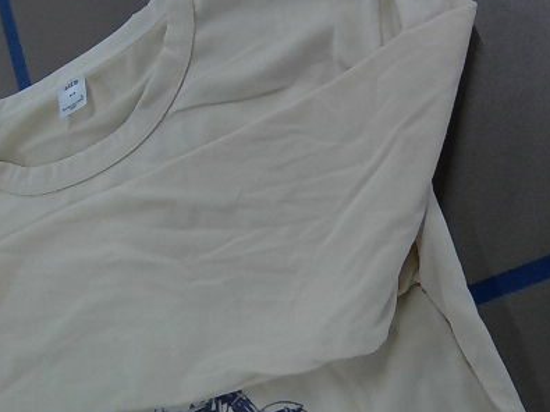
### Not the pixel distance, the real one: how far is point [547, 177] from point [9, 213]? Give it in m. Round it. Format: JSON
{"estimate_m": 0.32}

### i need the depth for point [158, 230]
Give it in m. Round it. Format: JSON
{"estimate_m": 0.37}

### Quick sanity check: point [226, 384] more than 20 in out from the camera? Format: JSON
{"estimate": false}

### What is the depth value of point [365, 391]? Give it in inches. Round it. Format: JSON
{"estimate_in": 12}

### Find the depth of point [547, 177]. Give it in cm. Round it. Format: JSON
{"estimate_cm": 29}

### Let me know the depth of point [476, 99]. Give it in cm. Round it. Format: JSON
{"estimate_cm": 31}

